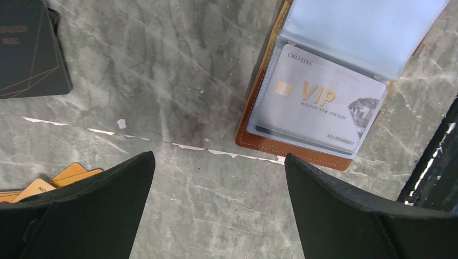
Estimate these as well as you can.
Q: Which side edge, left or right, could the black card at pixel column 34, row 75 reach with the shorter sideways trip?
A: Left.
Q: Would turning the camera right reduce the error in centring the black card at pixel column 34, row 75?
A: No.
